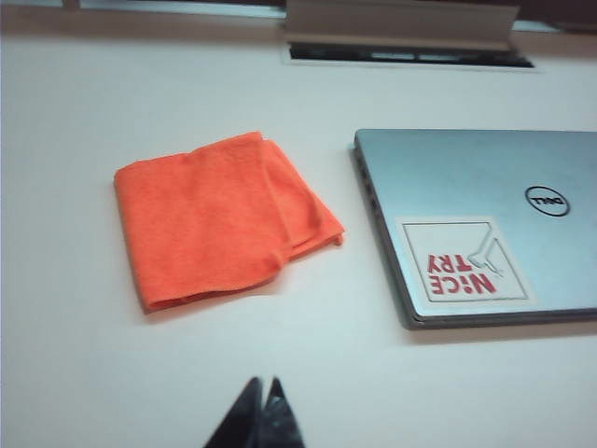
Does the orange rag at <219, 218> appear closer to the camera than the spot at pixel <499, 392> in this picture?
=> nope
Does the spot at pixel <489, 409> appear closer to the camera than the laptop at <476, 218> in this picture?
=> yep
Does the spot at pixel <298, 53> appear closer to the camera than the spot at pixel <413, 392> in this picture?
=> nope
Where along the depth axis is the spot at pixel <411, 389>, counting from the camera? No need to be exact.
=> 11 inches
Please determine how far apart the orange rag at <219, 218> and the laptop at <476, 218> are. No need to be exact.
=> 9 inches
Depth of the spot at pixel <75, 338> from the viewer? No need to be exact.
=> 11 inches
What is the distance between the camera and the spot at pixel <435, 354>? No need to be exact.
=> 12 inches
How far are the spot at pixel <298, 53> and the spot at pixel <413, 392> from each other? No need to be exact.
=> 19 inches
